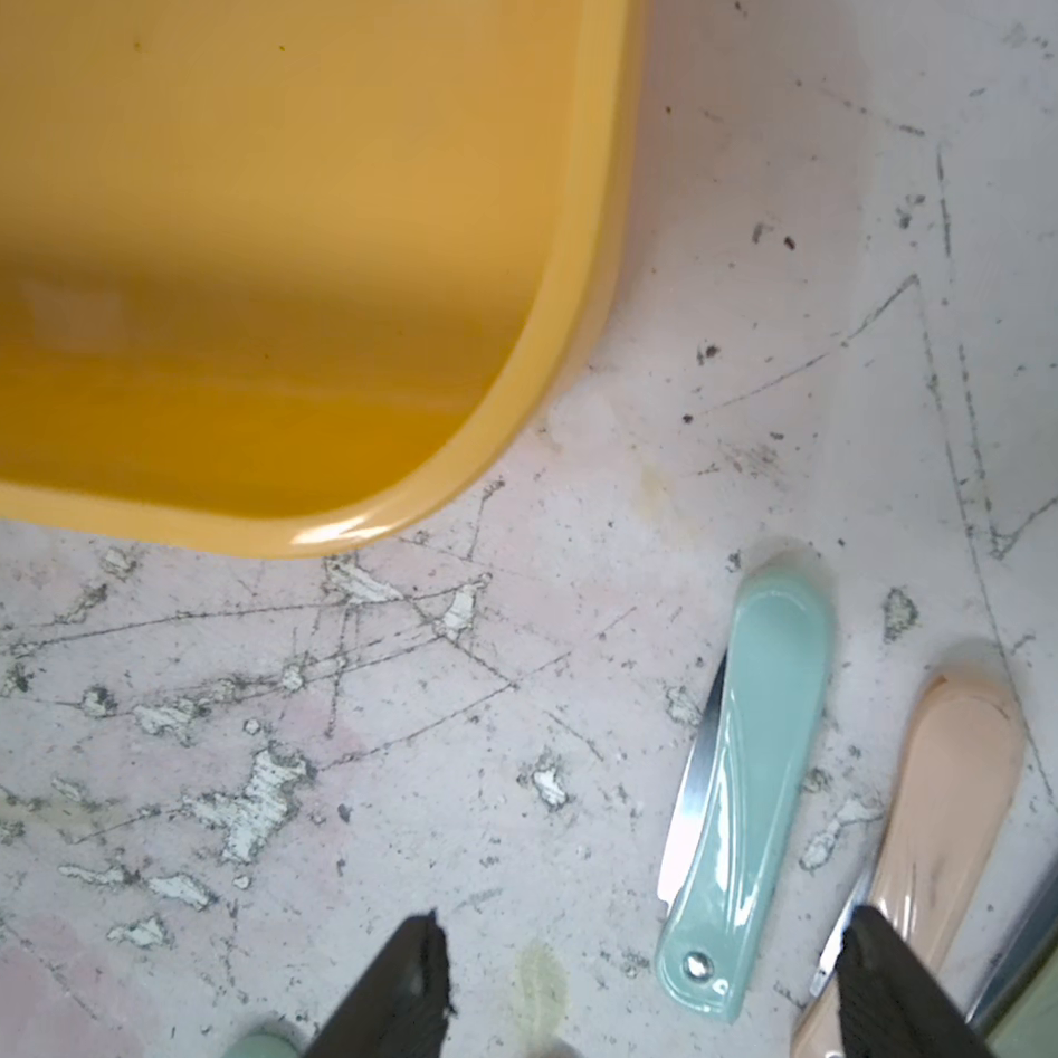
Does the pale blue-green fruit knife located at [743, 778] measure wider than 1 cm across? (Y/N)

Y.

wondering how long the pale blue-green fruit knife located at [743, 778] is
Tell me briefly.

close to 9.7 cm

